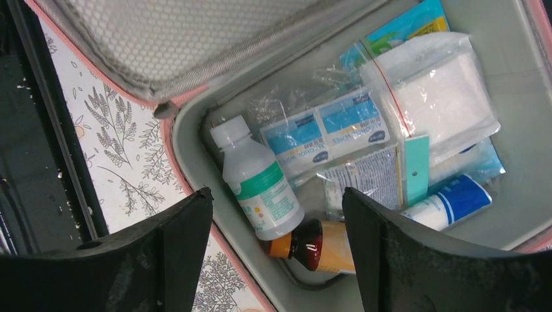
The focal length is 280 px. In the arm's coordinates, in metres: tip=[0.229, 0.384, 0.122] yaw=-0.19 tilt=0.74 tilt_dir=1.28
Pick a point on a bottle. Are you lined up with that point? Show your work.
Bottle: pixel (254, 177)
Spot straight below the gripper: (270, 170)
Error right in the picture ~ -0.013 m
Error up in the picture ~ -0.003 m
Picture right, in the arm's axes = (cos(yaw), sin(yaw)) = (cos(-0.19), sin(-0.19)) = (0.982, -0.189)
Picture up, in the arm's axes = (-sin(yaw), cos(yaw)) = (0.189, 0.982)
Move = error right * picture right + error up * picture up = -0.013 * (0.982, -0.189) + (-0.003) * (0.189, 0.982) = (-0.013, 0.000) m
New position = tip + move = (0.229, 0.384) + (-0.013, 0.000) = (0.216, 0.384) m
Distance to move = sqrt((-0.013)**2 + 0.000**2) = 0.013 m
Lined up (within 0.02 m)? 0.013 < 0.02, so yes
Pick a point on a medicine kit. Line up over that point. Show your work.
Medicine kit: pixel (388, 91)
Spot straight below the gripper: (270, 170)
Error right in the picture ~ 0.093 m
Error up in the picture ~ 0.061 m
Picture right, in the arm's axes = (cos(yaw), sin(yaw)) = (cos(-0.19), sin(-0.19)) = (0.982, -0.189)
Picture up, in the arm's axes = (-sin(yaw), cos(yaw)) = (0.189, 0.982)
Move = error right * picture right + error up * picture up = 0.093 * (0.982, -0.189) + 0.061 * (0.189, 0.982) = (0.103, 0.042) m
New position = tip + move = (0.229, 0.384) + (0.103, 0.042) = (0.332, 0.426) m
Distance to move = sqrt(0.103**2 + 0.042**2) = 0.111 m
Already lined up (within 0.02 m)? 0.111 >= 0.02, so no
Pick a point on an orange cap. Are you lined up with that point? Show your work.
Orange cap: pixel (280, 245)
Spot straight below the gripper: (270, 170)
Error right in the picture ~ 0.008 m
Error up in the picture ~ -0.065 m
Picture right, in the arm's axes = (cos(yaw), sin(yaw)) = (cos(-0.19), sin(-0.19)) = (0.982, -0.189)
Picture up, in the arm's axes = (-sin(yaw), cos(yaw)) = (0.189, 0.982)
Move = error right * picture right + error up * picture up = 0.008 * (0.982, -0.189) + (-0.065) * (0.189, 0.982) = (-0.004, -0.065) m
New position = tip + move = (0.229, 0.384) + (-0.004, -0.065) = (0.225, 0.319) m
Distance to move = sqrt((-0.004)**2 + (-0.065)**2) = 0.065 m
Lined up (within 0.02 m)? 0.065 >= 0.02, so no
